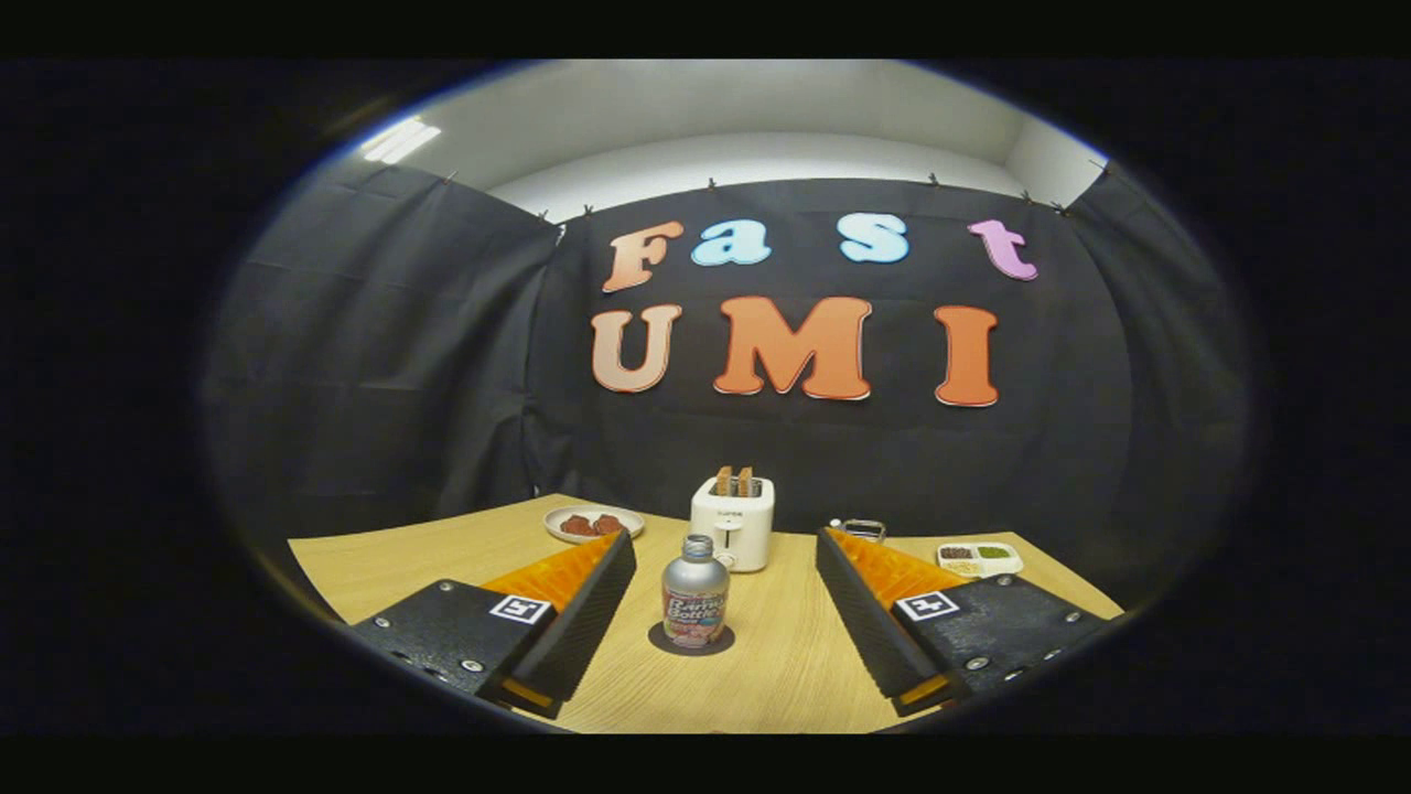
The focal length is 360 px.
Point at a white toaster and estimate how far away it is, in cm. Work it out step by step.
Pixel: (732, 519)
Opposite edges: (690, 524), (771, 524)
Size in the image = 771 − 690 = 81 px
True size ≈ 12.4 cm
Distance = focal length × true size ÷ size in the image = 360 × 12.4 ÷ 81 = 55.1 cm
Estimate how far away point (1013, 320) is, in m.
0.60
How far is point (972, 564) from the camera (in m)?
0.49
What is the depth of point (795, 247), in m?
0.77
